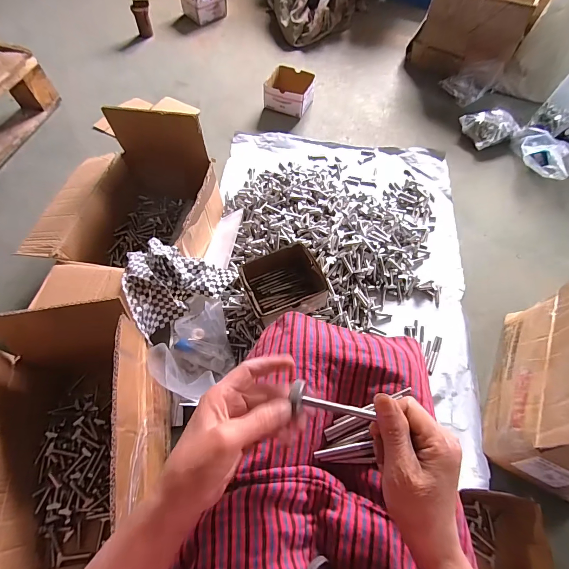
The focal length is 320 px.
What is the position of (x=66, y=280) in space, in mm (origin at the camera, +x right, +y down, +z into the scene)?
(-436, -7, 648)

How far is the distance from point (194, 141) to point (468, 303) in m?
0.81

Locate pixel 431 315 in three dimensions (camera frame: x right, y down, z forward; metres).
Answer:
(0.375, 0.078, 0.827)

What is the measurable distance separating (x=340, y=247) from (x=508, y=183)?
0.68 metres

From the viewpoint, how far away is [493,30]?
3.816 feet

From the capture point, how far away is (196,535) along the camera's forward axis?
11.44 inches

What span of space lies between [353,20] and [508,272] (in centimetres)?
136.0

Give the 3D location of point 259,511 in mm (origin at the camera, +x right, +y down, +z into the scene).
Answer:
(-23, 212, 304)

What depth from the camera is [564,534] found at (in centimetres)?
59.4

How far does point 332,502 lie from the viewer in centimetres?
32.6

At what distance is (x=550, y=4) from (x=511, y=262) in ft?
3.24

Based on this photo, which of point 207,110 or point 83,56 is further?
point 83,56

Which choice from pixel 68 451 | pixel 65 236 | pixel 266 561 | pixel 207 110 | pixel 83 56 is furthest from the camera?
pixel 83 56

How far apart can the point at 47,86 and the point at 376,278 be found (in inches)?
50.61

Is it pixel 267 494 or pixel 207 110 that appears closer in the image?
pixel 267 494

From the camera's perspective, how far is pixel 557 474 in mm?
554

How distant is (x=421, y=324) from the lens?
81.2cm

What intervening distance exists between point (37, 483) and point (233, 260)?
1.859ft

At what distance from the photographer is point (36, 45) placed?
4.374ft

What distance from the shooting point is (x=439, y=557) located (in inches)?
9.17

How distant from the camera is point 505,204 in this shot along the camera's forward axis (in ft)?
3.32

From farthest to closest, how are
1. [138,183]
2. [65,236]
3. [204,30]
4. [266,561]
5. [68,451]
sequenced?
1. [204,30]
2. [138,183]
3. [65,236]
4. [68,451]
5. [266,561]
